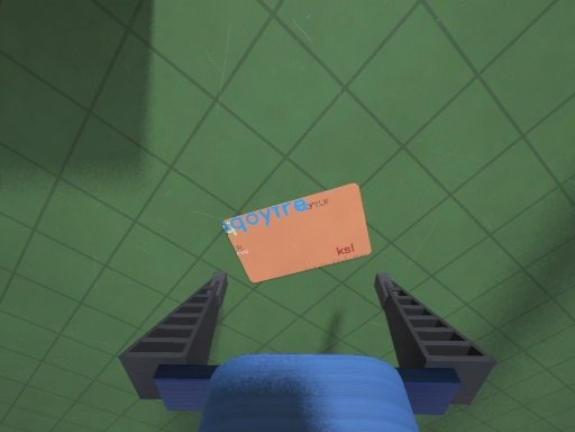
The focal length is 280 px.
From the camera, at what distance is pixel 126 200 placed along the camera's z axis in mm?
164

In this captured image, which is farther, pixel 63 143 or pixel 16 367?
pixel 16 367

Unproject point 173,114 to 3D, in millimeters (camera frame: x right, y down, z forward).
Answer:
(-58, -52, 141)

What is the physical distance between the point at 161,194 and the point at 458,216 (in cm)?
18.3

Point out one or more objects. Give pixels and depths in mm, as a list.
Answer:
- card (300, 234): 178 mm

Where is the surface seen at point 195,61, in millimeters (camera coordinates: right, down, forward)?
(-43, -72, 129)

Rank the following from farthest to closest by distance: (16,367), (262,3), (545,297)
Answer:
(16,367) → (545,297) → (262,3)

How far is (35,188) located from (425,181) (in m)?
0.225

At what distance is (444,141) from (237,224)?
0.127 meters

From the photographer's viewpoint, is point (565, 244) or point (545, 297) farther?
point (545, 297)

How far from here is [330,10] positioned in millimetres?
121

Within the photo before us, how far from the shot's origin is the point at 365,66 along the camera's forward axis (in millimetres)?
132

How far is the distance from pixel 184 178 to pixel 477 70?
160 millimetres

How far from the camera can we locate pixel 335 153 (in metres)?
0.152

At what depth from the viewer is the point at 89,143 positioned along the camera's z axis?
0.483 ft

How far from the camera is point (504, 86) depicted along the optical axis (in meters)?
0.137

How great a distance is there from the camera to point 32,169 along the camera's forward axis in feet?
0.504

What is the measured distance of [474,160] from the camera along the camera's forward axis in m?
0.156
